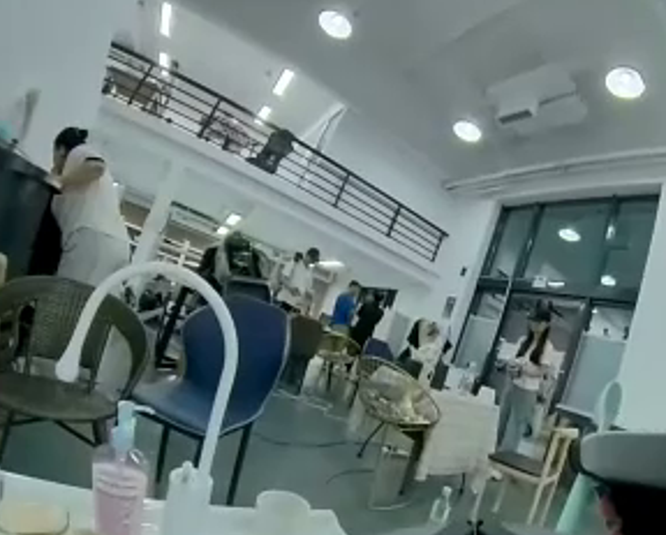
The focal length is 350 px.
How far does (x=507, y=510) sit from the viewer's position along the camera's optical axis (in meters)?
1.586

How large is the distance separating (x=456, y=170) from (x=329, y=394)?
214.43 inches

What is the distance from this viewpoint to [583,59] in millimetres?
3671

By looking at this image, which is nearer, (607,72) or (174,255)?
(607,72)

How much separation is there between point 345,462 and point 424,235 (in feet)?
18.505

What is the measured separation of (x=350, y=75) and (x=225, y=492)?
6.600 meters

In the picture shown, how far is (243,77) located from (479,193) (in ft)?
16.160

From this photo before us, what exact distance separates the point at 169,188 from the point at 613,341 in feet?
22.359

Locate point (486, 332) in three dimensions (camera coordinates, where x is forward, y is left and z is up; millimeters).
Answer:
(5497, -2581, -1068)

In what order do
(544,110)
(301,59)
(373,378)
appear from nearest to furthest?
(373,378), (544,110), (301,59)

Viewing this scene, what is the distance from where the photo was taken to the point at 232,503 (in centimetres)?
121.8

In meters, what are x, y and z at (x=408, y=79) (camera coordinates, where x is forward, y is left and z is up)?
(5.992, -1.117, 3.343)

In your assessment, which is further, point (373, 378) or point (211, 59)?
point (211, 59)

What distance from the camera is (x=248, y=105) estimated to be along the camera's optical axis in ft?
21.880

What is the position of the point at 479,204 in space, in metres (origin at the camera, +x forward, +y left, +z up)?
(6.703, -2.853, 1.360)

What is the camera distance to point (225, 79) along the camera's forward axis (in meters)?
6.387

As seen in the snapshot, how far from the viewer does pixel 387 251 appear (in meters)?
6.587

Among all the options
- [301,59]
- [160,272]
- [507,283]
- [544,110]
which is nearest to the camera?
[160,272]

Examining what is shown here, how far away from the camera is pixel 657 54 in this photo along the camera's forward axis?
3.224 ft

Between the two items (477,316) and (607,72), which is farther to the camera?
(477,316)

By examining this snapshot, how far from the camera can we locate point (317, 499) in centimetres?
151.2

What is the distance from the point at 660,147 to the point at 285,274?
581.0cm

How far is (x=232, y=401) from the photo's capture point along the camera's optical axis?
4.298 feet
